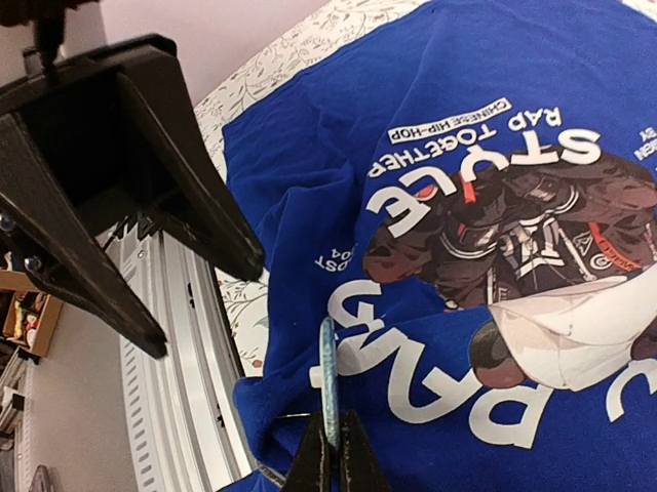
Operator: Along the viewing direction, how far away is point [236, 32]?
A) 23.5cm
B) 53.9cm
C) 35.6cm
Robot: B)
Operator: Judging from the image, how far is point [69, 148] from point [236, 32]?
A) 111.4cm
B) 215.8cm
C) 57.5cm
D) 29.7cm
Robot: C)
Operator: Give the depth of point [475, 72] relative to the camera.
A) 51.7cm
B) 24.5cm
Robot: B)
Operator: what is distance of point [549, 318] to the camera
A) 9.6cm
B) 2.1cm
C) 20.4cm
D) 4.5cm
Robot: A)
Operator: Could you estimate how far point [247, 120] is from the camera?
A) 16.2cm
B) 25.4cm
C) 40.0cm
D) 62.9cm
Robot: C)
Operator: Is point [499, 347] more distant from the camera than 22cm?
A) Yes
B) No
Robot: B)
